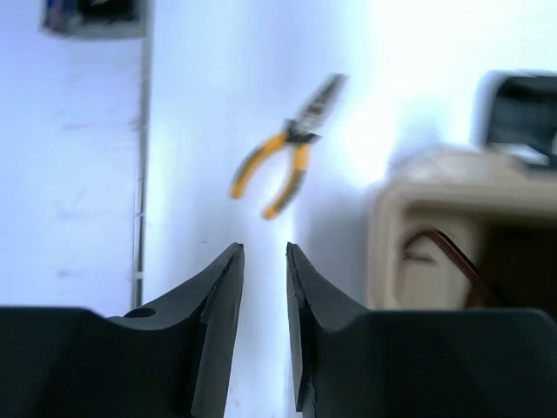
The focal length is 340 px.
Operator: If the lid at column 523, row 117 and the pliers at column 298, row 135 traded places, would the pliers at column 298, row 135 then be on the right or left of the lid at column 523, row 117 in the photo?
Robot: right
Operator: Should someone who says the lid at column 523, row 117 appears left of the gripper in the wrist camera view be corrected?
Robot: yes
